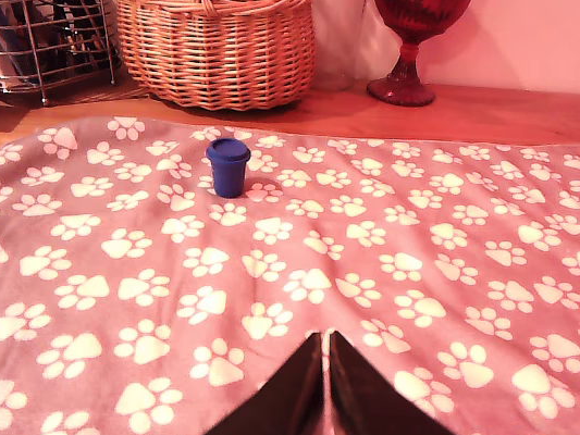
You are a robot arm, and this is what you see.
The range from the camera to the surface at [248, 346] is 271 mm.
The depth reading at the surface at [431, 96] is 584 mm.
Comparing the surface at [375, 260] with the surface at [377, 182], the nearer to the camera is the surface at [375, 260].
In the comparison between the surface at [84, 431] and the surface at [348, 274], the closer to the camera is the surface at [84, 431].
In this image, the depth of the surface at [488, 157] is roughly 462 mm.
